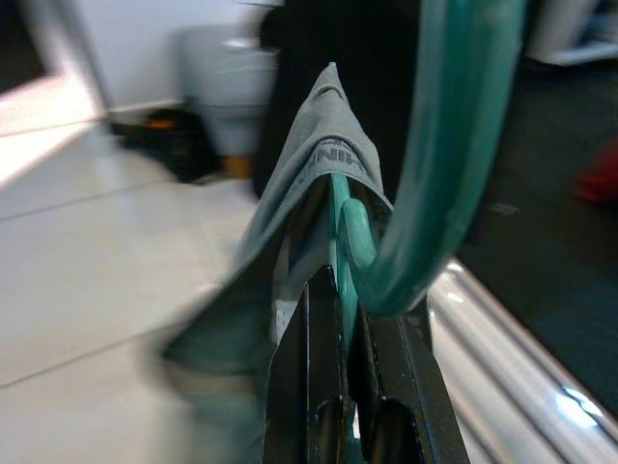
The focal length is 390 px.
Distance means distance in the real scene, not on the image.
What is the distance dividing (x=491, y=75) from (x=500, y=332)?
99.0 cm

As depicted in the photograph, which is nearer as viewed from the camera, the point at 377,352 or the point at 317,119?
the point at 377,352

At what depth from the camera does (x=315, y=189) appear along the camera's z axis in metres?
0.132

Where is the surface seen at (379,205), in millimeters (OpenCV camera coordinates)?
(21, -7, 118)

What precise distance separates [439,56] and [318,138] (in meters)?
0.102

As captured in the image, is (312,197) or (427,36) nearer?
(427,36)

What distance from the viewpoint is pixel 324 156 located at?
0.460ft

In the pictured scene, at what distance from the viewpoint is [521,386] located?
2.707 ft

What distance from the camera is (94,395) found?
0.801 meters

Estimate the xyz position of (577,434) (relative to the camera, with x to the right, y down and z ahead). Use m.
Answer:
(0.523, 0.399, 0.763)

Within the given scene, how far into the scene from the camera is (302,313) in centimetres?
7.9

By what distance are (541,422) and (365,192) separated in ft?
2.891

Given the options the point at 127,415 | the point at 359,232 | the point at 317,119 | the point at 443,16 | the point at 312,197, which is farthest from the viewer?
the point at 127,415

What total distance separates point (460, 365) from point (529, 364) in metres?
0.159

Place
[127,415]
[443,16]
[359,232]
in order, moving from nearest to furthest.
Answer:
[443,16] → [359,232] → [127,415]

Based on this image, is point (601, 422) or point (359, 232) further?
point (601, 422)

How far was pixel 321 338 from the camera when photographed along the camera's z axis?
0.073m

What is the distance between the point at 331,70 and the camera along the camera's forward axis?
20.9cm

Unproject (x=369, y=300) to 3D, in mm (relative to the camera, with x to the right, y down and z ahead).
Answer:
(11, 12, 68)

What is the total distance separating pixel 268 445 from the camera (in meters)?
0.062

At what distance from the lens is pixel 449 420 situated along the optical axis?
0.206 ft

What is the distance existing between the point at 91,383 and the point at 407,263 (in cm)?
94.1
